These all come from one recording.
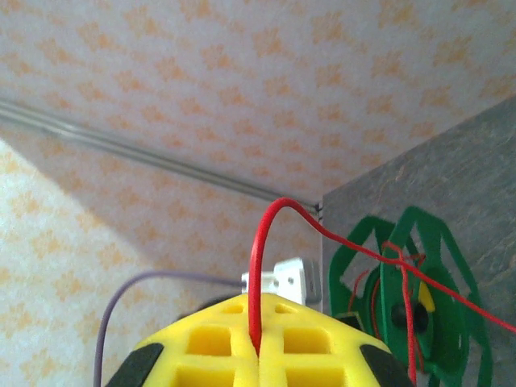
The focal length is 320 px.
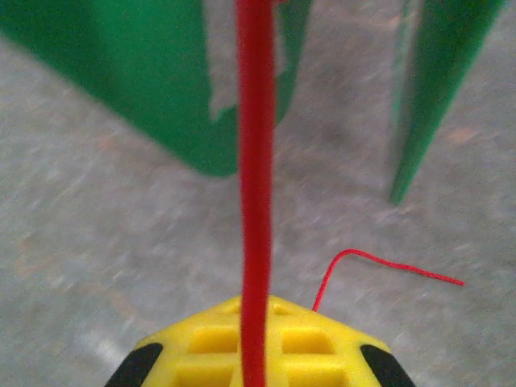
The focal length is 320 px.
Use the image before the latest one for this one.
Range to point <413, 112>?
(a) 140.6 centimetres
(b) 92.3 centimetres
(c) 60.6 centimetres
(c) 60.6 centimetres
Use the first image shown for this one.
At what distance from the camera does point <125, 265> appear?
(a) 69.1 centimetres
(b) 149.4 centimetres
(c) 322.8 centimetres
(a) 69.1 centimetres
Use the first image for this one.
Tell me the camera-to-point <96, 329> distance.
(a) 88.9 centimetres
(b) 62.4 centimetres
(b) 62.4 centimetres
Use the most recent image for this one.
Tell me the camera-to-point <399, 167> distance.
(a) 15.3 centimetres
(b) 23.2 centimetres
(b) 23.2 centimetres
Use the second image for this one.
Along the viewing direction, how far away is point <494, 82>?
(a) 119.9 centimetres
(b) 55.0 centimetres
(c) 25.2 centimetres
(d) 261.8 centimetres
(c) 25.2 centimetres
